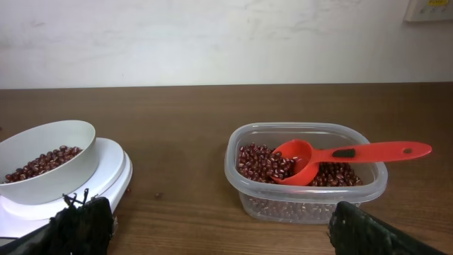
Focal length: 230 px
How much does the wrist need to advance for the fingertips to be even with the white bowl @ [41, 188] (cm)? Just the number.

11.6

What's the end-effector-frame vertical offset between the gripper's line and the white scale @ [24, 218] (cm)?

12.6 down

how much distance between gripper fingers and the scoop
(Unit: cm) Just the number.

17.2

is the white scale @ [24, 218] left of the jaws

Yes

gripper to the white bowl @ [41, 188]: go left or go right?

left

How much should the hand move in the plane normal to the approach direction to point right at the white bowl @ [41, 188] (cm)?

19.2 left, 8.6 down

